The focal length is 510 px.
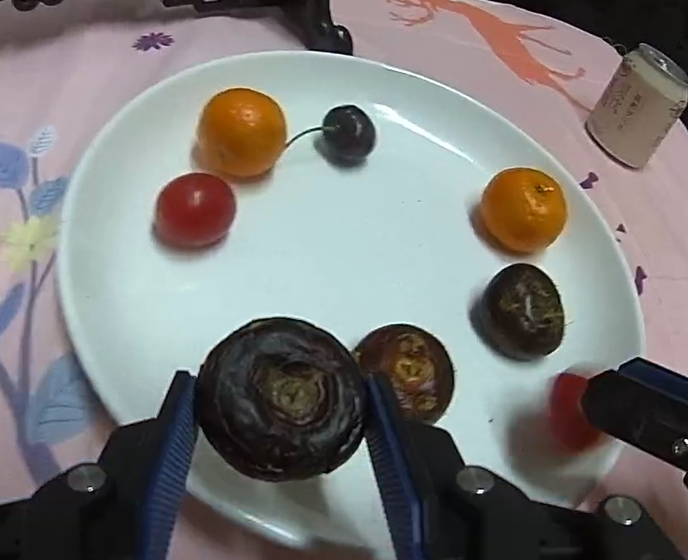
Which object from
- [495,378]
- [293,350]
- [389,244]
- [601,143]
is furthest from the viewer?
[601,143]

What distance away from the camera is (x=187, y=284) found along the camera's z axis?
0.191 meters

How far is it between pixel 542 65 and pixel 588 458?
391 millimetres

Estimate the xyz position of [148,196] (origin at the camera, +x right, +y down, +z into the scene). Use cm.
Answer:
(-8.2, -3.5, 20.2)

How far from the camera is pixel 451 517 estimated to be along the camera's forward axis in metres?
0.077

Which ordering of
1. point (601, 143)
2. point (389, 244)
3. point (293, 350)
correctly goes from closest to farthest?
point (293, 350), point (389, 244), point (601, 143)

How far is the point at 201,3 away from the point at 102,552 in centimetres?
34.7

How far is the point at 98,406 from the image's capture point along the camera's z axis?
0.502 feet

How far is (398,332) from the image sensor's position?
177mm

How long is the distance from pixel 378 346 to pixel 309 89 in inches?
6.26

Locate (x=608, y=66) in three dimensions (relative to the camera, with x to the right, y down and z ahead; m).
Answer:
(0.316, -0.239, 0.498)

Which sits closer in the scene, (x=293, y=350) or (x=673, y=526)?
(x=293, y=350)

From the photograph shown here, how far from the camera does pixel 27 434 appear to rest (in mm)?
140

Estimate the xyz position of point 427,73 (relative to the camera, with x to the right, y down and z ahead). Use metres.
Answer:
(0.065, -0.152, 0.354)

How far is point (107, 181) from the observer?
184 mm

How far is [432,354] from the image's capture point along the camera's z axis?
0.176m

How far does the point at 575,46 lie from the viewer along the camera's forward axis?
0.501m

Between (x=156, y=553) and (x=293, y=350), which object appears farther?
(x=293, y=350)

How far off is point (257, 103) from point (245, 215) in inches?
1.95

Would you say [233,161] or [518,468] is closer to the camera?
[518,468]

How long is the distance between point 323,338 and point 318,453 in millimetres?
28

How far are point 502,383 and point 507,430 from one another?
0.070 feet

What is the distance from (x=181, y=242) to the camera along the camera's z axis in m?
0.191
